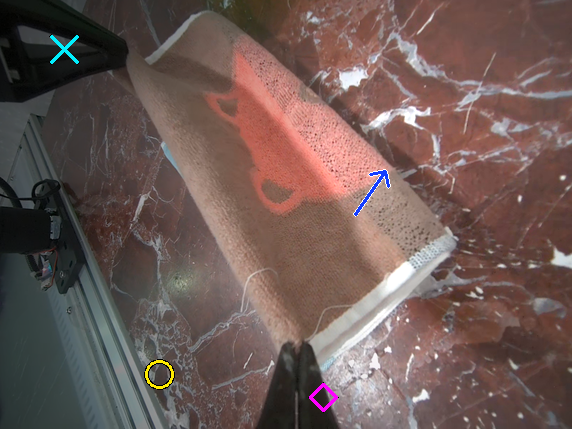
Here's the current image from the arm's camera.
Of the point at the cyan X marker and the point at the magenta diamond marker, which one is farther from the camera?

the point at the cyan X marker

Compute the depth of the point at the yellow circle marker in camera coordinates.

25.4 cm

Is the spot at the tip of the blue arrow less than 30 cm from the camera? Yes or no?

yes

